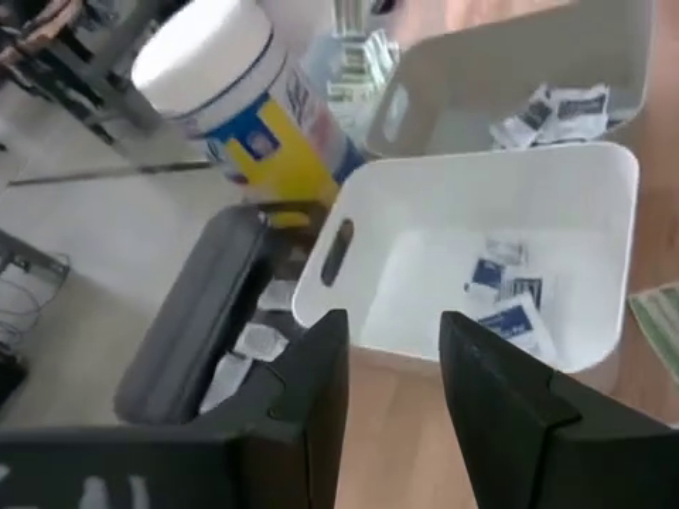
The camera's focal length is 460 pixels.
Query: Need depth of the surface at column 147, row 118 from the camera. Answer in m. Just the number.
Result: 3.400
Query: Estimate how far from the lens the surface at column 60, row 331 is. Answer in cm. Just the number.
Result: 241.4
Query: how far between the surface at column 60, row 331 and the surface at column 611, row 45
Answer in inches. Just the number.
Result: 106.9
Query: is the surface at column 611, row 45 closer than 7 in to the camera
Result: no
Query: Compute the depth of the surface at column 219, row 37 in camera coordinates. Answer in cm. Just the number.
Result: 29.4
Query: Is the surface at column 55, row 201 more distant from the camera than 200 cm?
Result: yes
